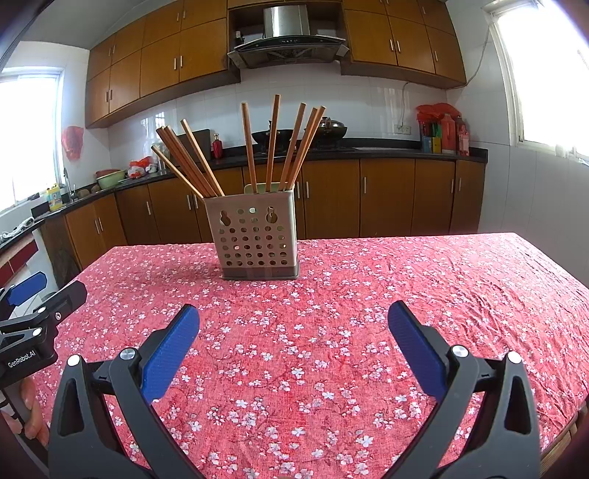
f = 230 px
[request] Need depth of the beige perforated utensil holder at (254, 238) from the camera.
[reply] 33.4 centimeters, roughly.
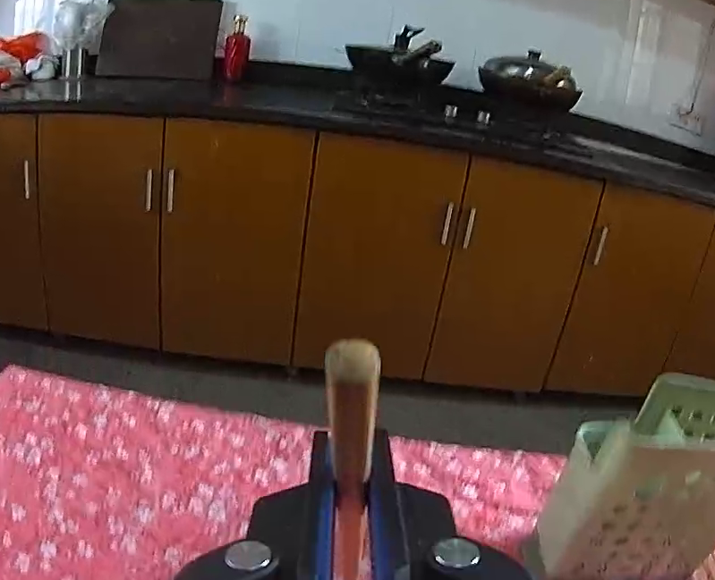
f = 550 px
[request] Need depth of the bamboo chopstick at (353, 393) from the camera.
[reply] 8.7 centimeters, roughly.
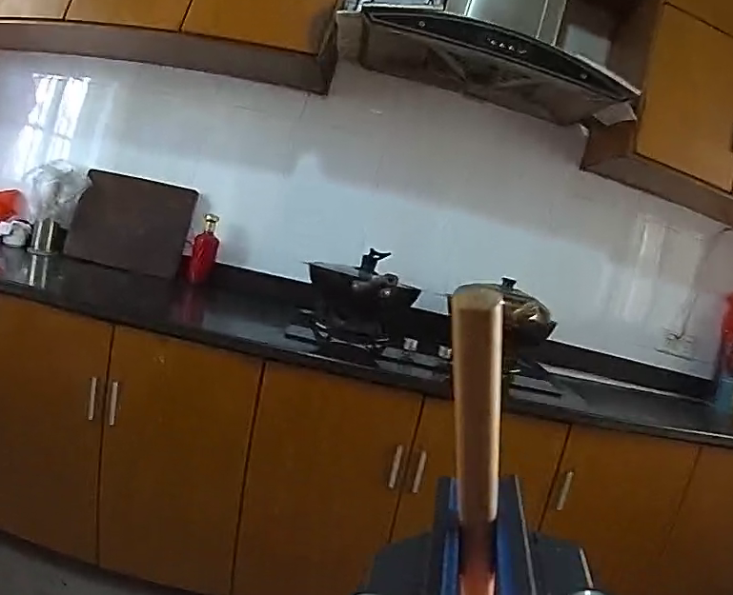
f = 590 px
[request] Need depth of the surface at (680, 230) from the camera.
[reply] 190.7 centimeters, roughly.
